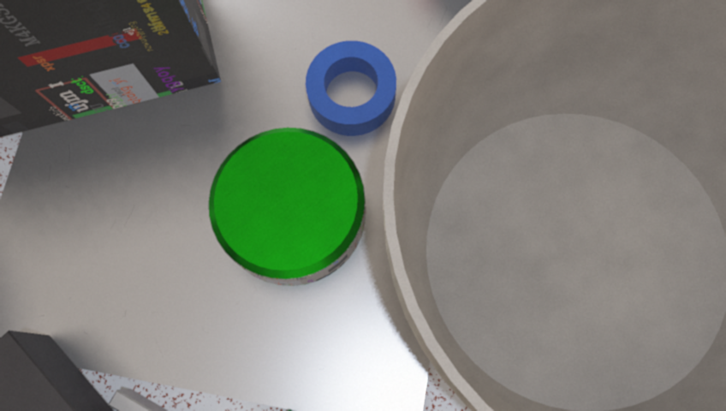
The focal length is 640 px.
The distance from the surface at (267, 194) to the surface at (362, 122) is 7.1 cm.
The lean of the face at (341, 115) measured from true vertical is 90 degrees.
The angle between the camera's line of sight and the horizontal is 75 degrees.
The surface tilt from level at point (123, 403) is 0 degrees.
